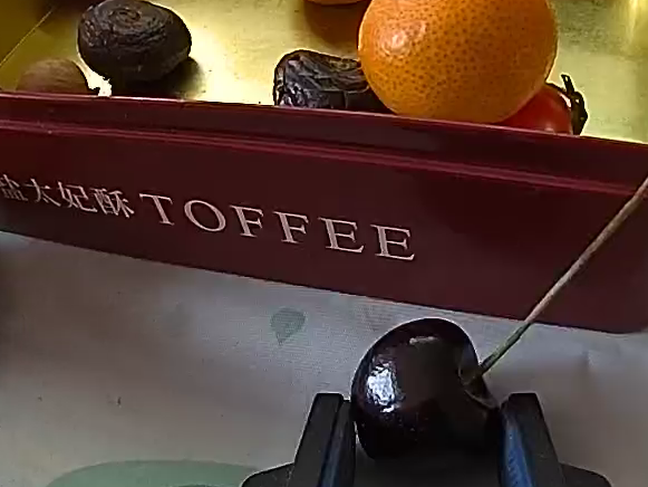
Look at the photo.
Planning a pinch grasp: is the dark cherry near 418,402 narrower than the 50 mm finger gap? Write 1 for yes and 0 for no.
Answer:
1
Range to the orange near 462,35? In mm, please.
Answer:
126
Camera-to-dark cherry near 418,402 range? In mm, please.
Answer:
111
